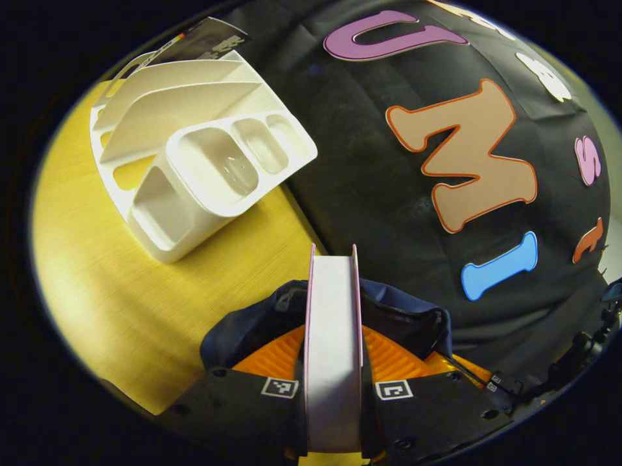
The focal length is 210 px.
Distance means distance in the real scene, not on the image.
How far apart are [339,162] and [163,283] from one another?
395mm

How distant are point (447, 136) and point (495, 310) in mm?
614

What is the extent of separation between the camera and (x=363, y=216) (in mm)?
454

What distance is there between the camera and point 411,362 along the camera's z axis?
7.7 centimetres

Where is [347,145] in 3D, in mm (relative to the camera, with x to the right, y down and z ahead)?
(69, -201, 382)

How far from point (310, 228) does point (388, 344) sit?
1.453ft

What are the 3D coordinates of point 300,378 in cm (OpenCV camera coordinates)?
(-0.8, 7.6, 7.4)

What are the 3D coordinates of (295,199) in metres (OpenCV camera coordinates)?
(-0.042, -0.098, 0.522)

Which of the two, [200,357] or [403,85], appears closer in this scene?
[200,357]

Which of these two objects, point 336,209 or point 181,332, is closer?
point 181,332

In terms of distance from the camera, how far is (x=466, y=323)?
490mm

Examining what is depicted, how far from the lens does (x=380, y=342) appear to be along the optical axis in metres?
0.104

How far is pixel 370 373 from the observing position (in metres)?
0.075

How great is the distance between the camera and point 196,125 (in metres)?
0.142

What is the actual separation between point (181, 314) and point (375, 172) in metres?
0.428

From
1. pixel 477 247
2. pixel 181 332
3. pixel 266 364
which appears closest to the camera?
pixel 266 364

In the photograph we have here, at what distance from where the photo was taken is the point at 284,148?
227mm

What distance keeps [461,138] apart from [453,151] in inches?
1.41

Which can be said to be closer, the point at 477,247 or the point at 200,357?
the point at 200,357

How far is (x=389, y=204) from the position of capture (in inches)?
16.38

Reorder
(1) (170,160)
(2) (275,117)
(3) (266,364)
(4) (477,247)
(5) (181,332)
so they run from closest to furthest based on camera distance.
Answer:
(3) (266,364)
(1) (170,160)
(5) (181,332)
(2) (275,117)
(4) (477,247)

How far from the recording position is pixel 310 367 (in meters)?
0.091

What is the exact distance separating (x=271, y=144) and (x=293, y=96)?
27.8 centimetres
